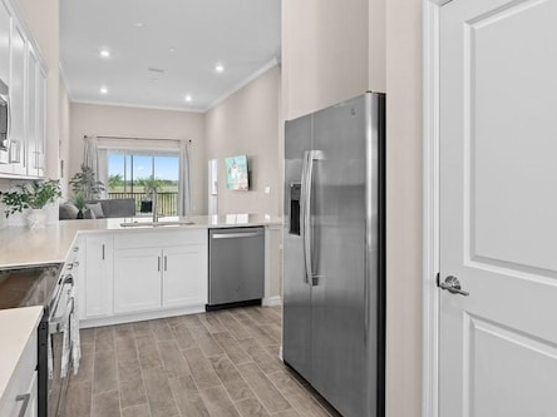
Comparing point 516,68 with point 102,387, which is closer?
point 516,68

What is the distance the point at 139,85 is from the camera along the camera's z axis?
726 centimetres

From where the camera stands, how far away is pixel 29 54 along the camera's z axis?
263 centimetres

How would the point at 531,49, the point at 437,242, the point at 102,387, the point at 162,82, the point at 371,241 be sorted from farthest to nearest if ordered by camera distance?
the point at 162,82
the point at 102,387
the point at 371,241
the point at 437,242
the point at 531,49

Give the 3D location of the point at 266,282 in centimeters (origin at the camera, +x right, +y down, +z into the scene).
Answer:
(-13, 78, 426)

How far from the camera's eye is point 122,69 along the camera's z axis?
624 centimetres

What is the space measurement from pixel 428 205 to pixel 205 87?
6.51m

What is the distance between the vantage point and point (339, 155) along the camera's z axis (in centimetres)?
215

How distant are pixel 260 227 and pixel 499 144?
299 cm

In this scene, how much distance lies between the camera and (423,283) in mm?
1706

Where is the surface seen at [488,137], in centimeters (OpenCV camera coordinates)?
(74, -25, 142)

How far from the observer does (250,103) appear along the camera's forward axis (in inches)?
266

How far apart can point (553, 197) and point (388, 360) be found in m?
1.06

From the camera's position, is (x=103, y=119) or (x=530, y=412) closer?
(x=530, y=412)

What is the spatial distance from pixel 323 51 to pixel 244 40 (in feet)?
8.74

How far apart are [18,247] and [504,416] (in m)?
2.55

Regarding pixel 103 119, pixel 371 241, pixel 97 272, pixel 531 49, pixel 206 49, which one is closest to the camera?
pixel 531 49

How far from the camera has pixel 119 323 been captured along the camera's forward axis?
12.0 feet

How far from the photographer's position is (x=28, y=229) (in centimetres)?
325

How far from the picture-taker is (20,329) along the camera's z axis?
1095mm

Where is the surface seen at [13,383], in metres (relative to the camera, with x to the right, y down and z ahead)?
(-0.59, 0.39, 0.87)

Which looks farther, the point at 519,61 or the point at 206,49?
the point at 206,49

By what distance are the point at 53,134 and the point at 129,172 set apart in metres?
5.85
